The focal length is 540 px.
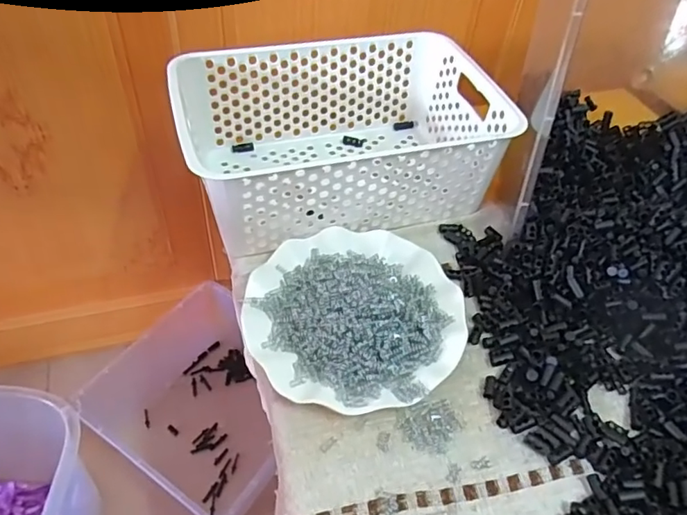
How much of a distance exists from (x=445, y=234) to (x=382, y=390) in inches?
7.96

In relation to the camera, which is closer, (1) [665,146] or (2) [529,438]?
(2) [529,438]

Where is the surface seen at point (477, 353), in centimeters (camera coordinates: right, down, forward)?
(11.4, 8.2, 46.2)

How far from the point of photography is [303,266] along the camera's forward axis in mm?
492

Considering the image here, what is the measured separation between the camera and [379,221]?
20.87 inches

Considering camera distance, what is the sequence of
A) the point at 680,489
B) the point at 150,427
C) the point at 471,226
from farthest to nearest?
the point at 150,427 → the point at 471,226 → the point at 680,489

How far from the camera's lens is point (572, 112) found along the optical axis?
0.550 m

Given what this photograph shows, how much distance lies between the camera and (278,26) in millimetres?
652

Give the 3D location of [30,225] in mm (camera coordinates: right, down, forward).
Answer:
(-438, -44, 757)

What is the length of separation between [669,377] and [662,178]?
0.232 metres

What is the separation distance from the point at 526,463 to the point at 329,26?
1.767 ft

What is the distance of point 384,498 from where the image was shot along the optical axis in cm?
37.4

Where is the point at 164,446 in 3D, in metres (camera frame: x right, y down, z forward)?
(-0.292, 0.309, 0.882)

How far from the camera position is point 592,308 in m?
0.477

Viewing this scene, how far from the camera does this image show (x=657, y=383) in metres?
0.435

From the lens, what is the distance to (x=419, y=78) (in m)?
0.633

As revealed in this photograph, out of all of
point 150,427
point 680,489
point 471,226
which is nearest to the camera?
point 680,489

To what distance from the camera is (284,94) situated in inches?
23.69

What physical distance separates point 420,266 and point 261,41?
35.7 centimetres

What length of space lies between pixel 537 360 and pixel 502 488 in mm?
108

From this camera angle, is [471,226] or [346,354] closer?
[346,354]

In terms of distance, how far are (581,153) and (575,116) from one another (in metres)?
0.040

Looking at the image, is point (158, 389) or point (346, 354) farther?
point (158, 389)
